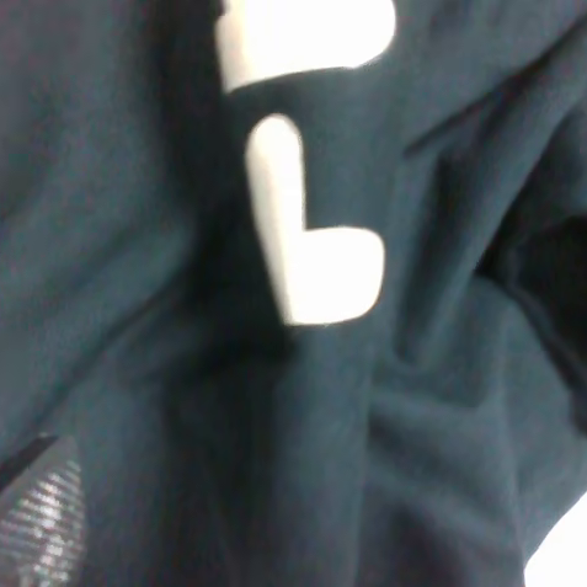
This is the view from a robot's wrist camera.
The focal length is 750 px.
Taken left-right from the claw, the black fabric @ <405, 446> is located 15 millimeters to the right.
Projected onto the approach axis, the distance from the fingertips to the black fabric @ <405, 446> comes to 61 millimeters.
